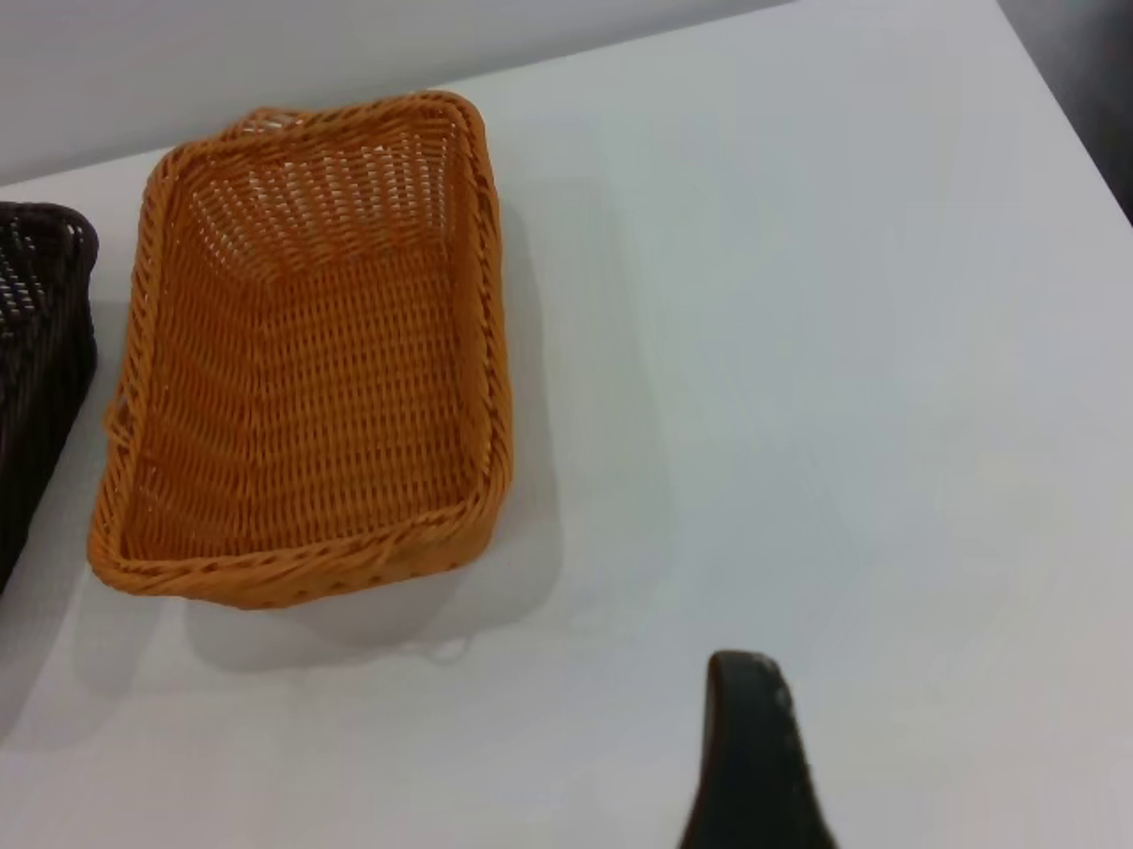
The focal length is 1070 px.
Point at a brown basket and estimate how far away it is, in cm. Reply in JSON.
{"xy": [310, 354], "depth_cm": 59.1}
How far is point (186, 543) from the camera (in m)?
0.513
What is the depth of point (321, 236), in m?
0.621
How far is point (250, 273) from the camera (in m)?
0.622
